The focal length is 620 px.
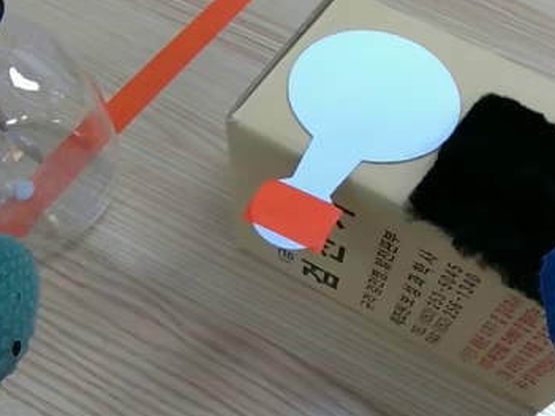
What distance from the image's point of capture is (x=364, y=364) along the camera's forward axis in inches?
11.63

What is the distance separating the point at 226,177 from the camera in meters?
0.353

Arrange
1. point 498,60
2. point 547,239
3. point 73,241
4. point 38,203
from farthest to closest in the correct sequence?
1. point 73,241
2. point 38,203
3. point 498,60
4. point 547,239

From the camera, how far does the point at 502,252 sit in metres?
0.206

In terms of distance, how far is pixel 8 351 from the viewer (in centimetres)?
10.6

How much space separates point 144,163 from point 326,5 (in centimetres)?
14.0

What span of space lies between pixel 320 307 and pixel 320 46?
0.418 feet

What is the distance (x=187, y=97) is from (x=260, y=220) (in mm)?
190

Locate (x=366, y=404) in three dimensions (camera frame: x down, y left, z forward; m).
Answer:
(0.093, -0.042, 0.285)

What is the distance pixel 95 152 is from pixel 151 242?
0.181ft

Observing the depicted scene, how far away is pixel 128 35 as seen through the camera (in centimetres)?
41.4

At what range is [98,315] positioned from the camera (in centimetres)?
31.0

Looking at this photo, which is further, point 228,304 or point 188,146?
point 188,146

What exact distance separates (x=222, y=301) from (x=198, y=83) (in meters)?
0.147

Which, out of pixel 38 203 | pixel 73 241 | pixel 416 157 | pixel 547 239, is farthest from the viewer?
pixel 73 241

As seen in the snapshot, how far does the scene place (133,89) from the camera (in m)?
0.389

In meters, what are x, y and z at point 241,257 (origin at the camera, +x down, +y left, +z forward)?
(0.026, 0.018, 0.327)

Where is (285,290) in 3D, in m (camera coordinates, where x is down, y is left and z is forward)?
(0.042, -0.004, 0.317)

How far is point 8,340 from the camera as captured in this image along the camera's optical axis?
10.6cm

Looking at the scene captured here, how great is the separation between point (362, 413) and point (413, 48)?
16.7 cm

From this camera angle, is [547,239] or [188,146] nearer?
[547,239]

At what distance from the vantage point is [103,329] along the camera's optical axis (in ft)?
1.006
